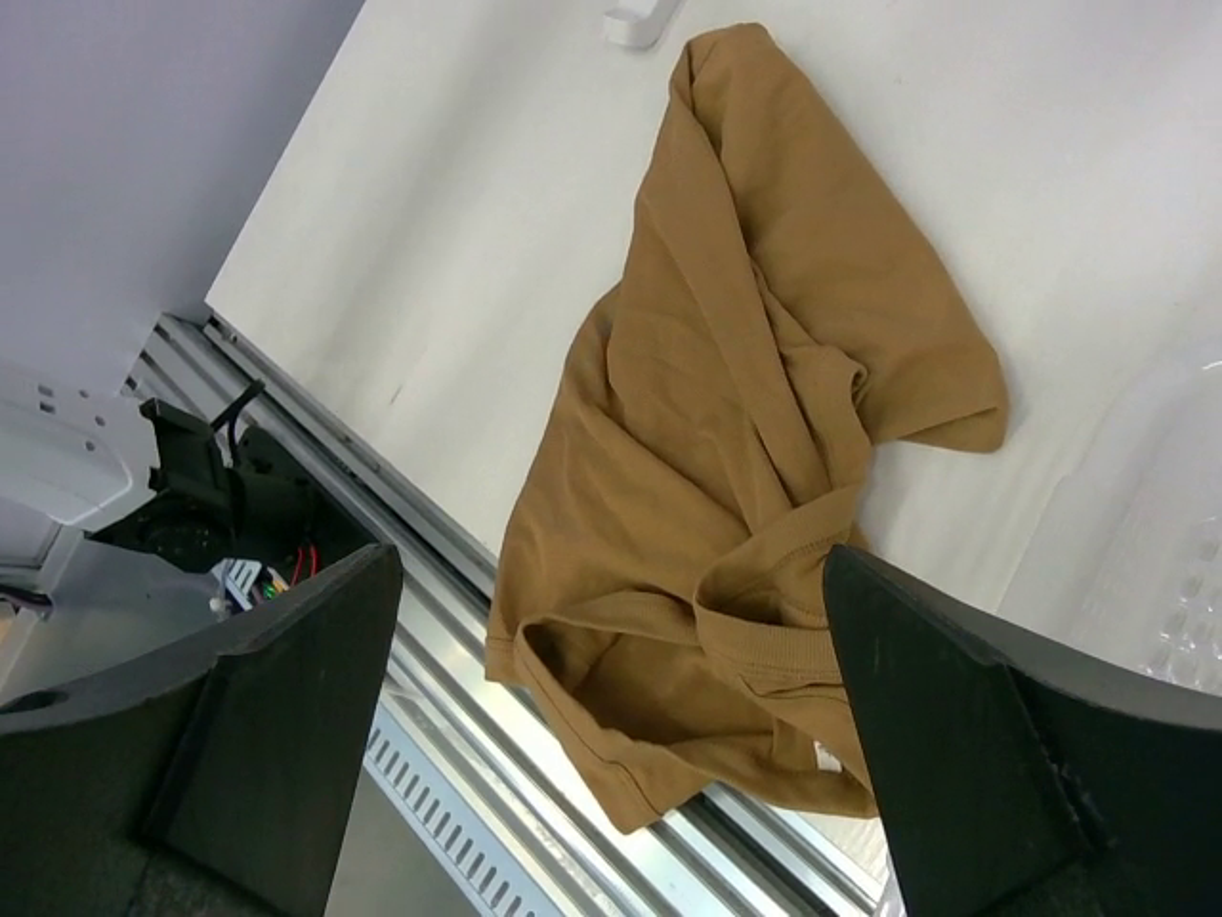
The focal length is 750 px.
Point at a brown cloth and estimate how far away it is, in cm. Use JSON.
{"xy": [783, 329], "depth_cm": 37.7}
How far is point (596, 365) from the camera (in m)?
0.439
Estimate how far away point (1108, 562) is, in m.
0.314
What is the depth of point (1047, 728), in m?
0.074
